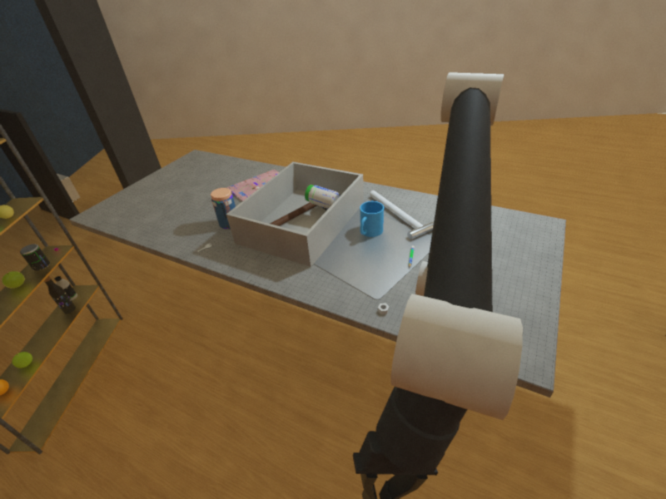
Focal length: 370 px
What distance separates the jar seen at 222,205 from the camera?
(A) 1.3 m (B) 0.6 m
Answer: (A)
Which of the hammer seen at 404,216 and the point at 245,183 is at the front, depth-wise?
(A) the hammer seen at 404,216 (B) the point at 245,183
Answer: (A)
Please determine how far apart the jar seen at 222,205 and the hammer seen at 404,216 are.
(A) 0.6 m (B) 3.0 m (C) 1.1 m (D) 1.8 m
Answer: (A)
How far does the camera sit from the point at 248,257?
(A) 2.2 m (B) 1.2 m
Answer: (B)
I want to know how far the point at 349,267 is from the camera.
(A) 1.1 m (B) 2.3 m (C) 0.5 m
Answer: (A)
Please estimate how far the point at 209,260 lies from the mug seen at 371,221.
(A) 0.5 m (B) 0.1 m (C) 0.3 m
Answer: (A)
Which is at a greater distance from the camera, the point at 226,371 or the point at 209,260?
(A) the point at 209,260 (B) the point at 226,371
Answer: (B)
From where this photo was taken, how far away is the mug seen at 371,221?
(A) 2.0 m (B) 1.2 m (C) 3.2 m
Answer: (B)
